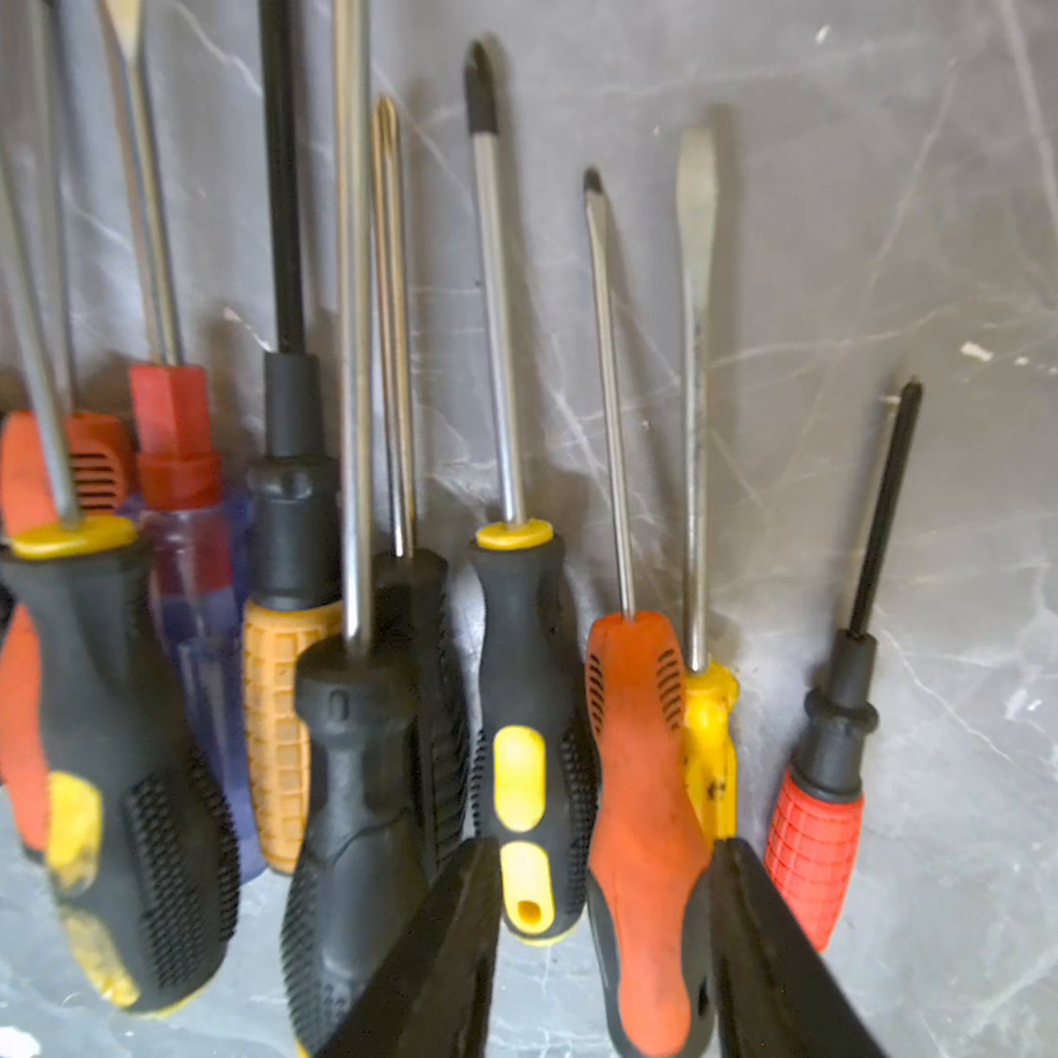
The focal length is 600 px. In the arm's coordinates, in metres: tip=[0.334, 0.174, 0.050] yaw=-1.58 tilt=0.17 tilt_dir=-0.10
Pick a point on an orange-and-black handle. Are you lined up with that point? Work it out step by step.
Orange-and-black handle: pixel (646, 823)
Where the gripper would land: (592, 761)
Offset right in the image ≈ 0.010 m
Offset up in the image ≈ -0.009 m
Image right, in the arm's axes = (cos(yaw), sin(yaw)) = (cos(-1.58), sin(-1.58)) = (-0.009, -1.000)
Image up, in the arm's axes = (-sin(yaw), cos(yaw)) = (1.000, -0.009)
Move = offset right × image right + offset up × image up = 0.010 × (-0.009, -1.000) + (-0.009) × (1.000, -0.009) = (-0.009, -0.010) m
Target = tip + move = (0.334, 0.174) + (-0.009, -0.010) = (0.325, 0.164) m
Distance to move = √((-0.009)² + (-0.010)²) = 0.013 m
Lined up (within 0.02 m)? 0.013 < 0.02, so yes
